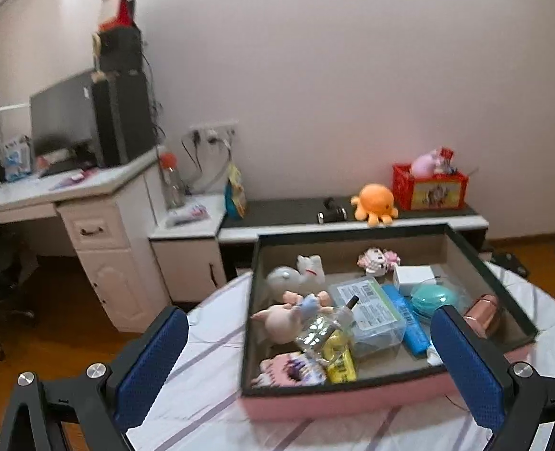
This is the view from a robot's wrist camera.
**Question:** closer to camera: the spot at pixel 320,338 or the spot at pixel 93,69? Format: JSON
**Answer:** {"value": "spot at pixel 320,338"}

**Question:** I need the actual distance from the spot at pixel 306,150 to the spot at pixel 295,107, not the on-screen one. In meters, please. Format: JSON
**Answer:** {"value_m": 0.21}

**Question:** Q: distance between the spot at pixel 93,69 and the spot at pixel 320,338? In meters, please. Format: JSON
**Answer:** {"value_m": 1.43}

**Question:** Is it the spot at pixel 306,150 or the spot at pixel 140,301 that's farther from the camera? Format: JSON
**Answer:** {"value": "spot at pixel 306,150"}

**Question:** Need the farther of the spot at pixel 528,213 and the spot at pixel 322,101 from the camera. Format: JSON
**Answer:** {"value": "spot at pixel 528,213"}

